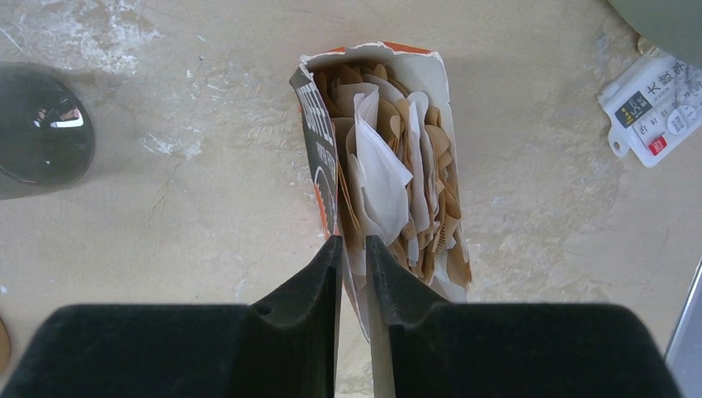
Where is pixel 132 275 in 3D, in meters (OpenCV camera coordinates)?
(-0.187, 0.059, 0.297)

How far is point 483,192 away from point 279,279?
0.189 metres

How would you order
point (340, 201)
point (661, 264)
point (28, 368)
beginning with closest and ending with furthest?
1. point (28, 368)
2. point (340, 201)
3. point (661, 264)

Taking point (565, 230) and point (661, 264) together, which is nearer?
point (565, 230)

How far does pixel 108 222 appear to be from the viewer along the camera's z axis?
281 mm

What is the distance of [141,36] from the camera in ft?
0.799

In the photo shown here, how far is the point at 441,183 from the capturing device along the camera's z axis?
0.162 metres

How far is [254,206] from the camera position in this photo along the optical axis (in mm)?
288

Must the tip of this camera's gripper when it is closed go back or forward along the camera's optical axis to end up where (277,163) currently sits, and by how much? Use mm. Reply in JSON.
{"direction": "forward", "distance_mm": 129}

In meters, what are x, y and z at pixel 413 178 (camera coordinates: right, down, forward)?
(0.024, -0.011, 0.157)

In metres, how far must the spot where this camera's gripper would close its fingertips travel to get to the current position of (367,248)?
0.020

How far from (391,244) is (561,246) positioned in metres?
0.240

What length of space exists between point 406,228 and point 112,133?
23.4cm

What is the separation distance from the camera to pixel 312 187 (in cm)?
28.7

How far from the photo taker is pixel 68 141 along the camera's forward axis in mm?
258

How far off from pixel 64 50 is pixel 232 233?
0.169m

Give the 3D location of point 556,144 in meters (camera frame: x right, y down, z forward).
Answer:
(0.164, -0.050, 0.294)

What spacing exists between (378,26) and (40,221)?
298 mm

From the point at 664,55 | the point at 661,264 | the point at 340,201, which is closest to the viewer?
the point at 340,201

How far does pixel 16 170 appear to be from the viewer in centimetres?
26.2

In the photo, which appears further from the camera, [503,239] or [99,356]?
[503,239]

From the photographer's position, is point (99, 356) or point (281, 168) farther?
point (281, 168)

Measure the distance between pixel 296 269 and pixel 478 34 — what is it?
0.765 ft

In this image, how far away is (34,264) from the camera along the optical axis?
28.6cm

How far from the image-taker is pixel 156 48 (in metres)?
0.247

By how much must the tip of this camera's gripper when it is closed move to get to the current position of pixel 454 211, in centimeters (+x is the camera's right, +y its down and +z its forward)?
(4.7, -1.2, 2.2)

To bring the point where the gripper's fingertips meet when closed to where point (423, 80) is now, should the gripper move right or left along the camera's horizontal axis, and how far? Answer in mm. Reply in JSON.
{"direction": "right", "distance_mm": 31}
